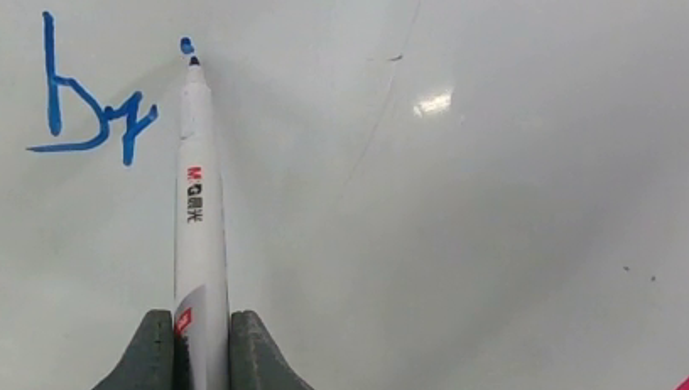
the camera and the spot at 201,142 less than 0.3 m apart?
Yes.
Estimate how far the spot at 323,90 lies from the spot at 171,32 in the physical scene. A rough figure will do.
Roughly 0.04 m.
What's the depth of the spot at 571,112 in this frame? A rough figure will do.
Roughly 0.20 m.
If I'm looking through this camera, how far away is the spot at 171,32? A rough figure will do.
Roughly 0.18 m.
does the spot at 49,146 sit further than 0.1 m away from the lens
Yes.
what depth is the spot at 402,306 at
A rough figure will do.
Roughly 0.23 m.
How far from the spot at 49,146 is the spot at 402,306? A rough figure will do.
Roughly 0.12 m.
